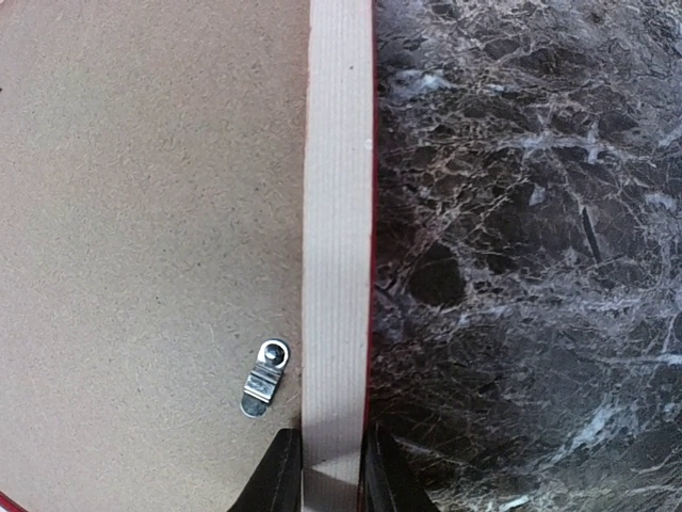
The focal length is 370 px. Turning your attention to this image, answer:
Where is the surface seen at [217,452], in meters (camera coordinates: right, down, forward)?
(-0.038, 0.066, 0.107)

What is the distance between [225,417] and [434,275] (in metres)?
0.078

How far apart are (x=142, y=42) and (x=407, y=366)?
0.137m

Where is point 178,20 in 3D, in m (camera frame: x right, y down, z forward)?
(-0.051, -0.079, 0.098)

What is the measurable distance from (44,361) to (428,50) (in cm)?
17.8

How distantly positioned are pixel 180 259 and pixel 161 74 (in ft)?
0.200

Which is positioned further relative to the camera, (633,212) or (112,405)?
(112,405)

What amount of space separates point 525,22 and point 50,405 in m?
0.227

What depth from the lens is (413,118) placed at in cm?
9.4

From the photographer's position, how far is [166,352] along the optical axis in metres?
0.105

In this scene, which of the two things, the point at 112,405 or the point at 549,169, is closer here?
the point at 549,169

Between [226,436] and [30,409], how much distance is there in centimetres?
10.4

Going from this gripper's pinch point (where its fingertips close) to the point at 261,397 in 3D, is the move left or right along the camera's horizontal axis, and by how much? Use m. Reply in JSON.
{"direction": "left", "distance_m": 0.022}

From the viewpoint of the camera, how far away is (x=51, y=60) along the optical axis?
0.103 meters

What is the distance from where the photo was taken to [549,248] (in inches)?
3.57

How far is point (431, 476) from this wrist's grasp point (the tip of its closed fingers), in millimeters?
38

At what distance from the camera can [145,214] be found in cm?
10.3

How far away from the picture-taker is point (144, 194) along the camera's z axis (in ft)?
0.336

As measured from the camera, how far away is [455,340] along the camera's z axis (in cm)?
9.7

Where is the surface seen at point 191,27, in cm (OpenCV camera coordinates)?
(-4.6, -7.5, 9.7)

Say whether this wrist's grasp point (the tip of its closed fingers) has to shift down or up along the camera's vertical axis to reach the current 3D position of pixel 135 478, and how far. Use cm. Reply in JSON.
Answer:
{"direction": "down", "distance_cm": 3.6}

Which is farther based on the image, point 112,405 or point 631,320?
point 112,405

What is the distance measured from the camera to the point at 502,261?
9.3 cm

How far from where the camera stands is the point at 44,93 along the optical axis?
0.104 metres

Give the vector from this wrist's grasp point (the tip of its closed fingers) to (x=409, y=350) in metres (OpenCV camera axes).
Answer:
(0.022, -0.025, 0.006)
